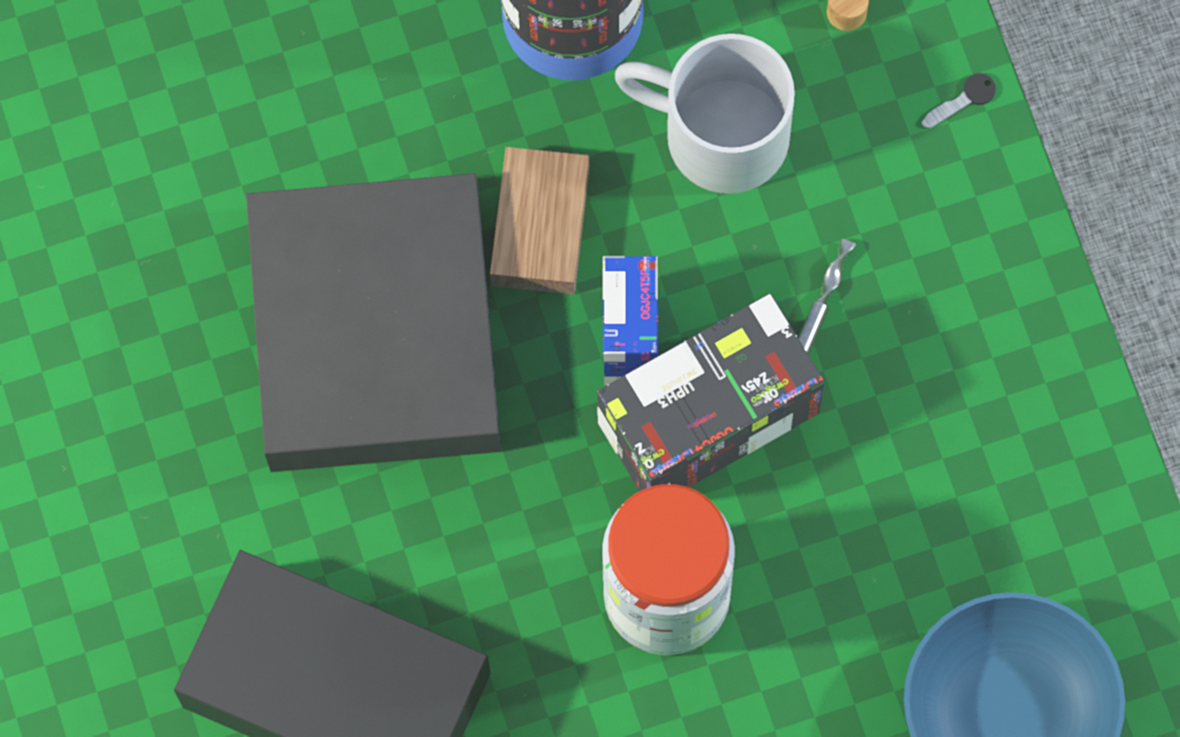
<question>the depth at the key at 967,97? No need to be exact. Spell it out.</question>
<answer>two hundred seventy-one centimetres</answer>
<question>is the camera less than 100 centimetres away from the point at 50,588
Reply YES or NO.</question>
<answer>NO</answer>
<question>depth of the box at 629,314
No need to be exact. Spell it out.</question>
<answer>two hundred sixty-one centimetres</answer>
<question>i need the depth for the block at 539,220
No need to be exact. Spell it out.</question>
<answer>two hundred sixty-seven centimetres</answer>
<question>Camera-to-point at 433,455 range? No need to be exact. Spell it out.</question>
<answer>two hundred sixty-five centimetres</answer>
<question>From where this photo was taken, how far away is the point at 414,193? No need to be exact. Spell it out.</question>
<answer>two hundred sixty-six centimetres</answer>
<question>Estimate depth: the point at 818,318. No need to be exact. Spell it out.</question>
<answer>two hundred sixty-seven centimetres</answer>
<question>Depth estimate for the point at 715,541, please. No need to be exact. Spell it out.</question>
<answer>two hundred fifty centimetres</answer>
